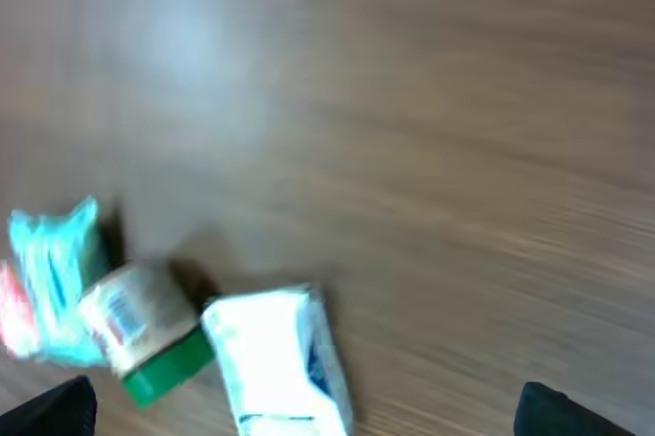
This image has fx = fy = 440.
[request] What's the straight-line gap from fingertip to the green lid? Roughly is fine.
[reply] about 21 cm
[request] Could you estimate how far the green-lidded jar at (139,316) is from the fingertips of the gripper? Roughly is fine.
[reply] about 22 cm
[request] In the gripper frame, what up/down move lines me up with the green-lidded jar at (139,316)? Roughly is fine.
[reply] 9 cm down
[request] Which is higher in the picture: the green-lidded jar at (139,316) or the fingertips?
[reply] the green-lidded jar at (139,316)
